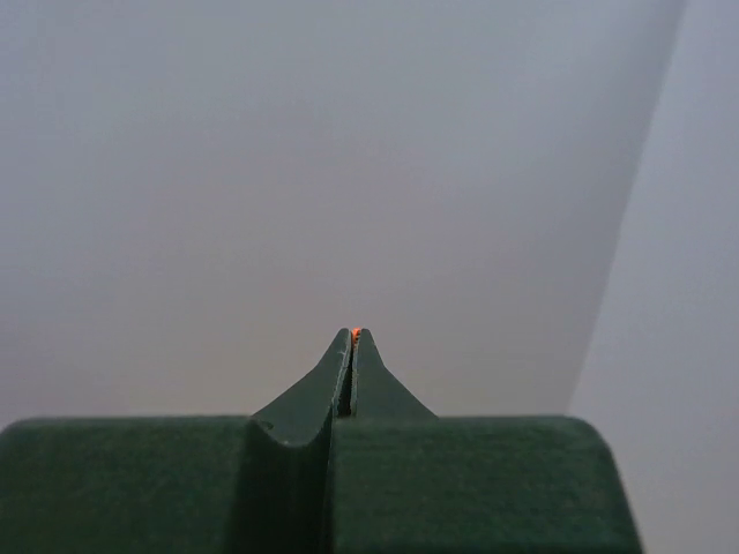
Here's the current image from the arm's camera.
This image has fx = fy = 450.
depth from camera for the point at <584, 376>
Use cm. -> 67.7 cm
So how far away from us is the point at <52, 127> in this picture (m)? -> 0.603 m
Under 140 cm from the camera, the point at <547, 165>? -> yes
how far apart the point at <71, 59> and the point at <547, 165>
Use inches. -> 24.0 in
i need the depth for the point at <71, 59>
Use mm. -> 560 mm
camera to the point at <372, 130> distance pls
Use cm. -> 56.3 cm
